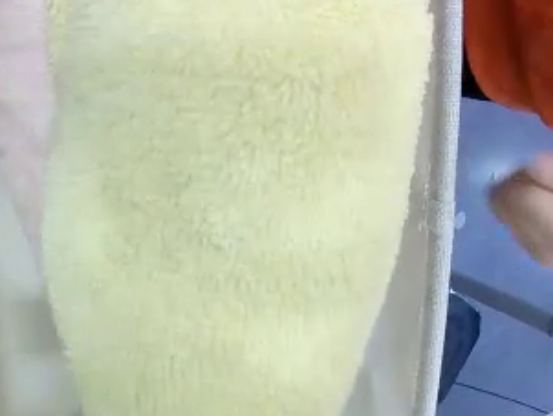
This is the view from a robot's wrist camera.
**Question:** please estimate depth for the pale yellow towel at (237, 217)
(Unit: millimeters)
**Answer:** The camera is 105 mm from the pale yellow towel at (237, 217).

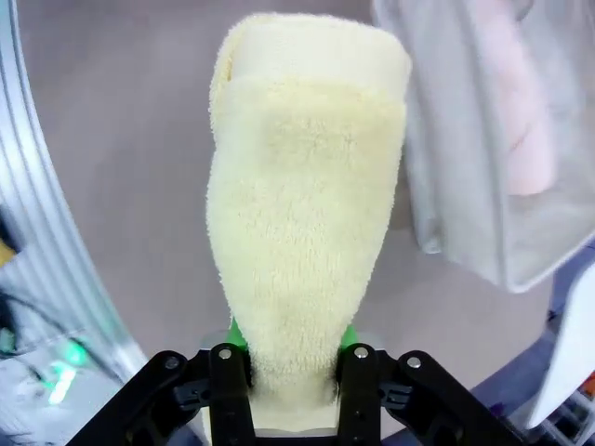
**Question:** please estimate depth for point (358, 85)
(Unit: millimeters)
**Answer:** The camera is 98 mm from point (358, 85).

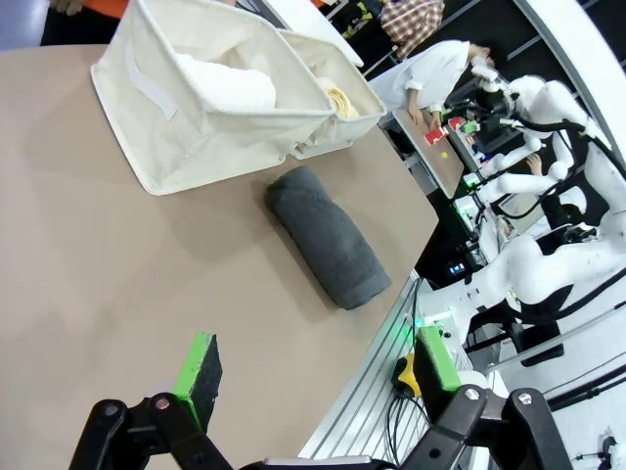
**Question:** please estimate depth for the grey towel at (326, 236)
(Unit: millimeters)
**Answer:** The camera is 467 mm from the grey towel at (326, 236).

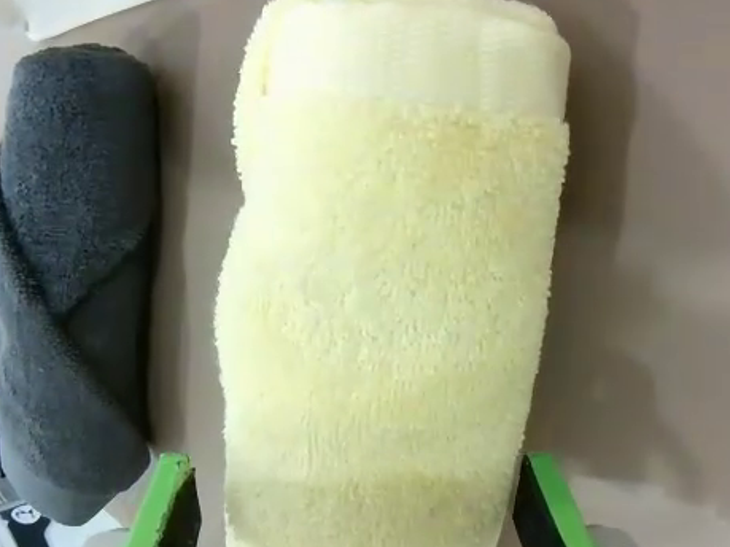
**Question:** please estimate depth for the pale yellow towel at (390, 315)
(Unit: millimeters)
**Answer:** The camera is 119 mm from the pale yellow towel at (390, 315).

